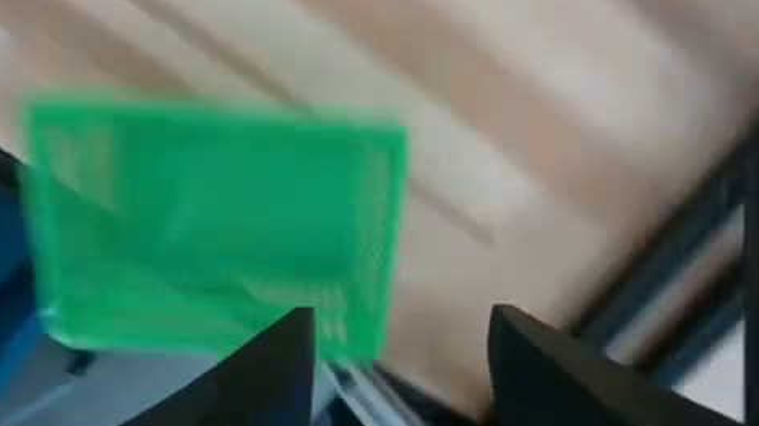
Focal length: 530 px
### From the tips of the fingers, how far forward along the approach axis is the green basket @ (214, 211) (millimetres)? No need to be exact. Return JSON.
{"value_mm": 170}

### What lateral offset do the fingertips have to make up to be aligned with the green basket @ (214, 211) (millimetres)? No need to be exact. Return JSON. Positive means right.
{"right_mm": -84}

